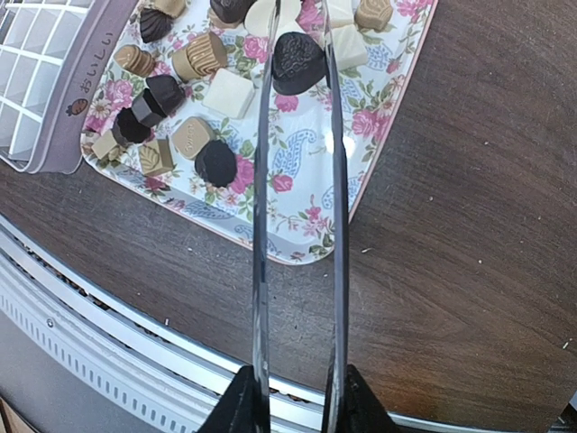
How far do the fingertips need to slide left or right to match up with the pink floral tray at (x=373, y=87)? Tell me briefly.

Measured left/right from the fingertips, the pink floral tray at (x=373, y=87) sits 2 inches right.

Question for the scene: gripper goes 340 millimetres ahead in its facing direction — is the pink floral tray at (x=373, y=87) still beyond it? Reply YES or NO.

NO.

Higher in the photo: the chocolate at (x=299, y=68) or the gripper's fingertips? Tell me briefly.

The chocolate at (x=299, y=68) is higher in the photo.

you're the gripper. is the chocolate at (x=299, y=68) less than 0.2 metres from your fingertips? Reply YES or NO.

YES.

